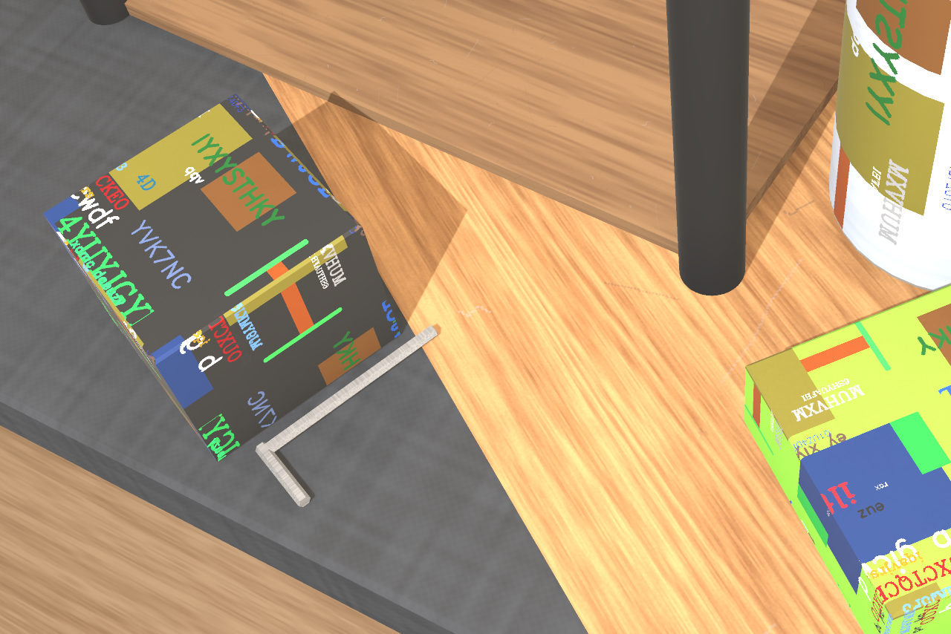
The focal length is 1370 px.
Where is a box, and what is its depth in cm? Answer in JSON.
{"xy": [229, 272], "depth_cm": 34.5}
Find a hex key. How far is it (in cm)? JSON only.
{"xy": [328, 407], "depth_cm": 37.6}
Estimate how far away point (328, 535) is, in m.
0.36
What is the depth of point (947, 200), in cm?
33.5
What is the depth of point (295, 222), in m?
0.35
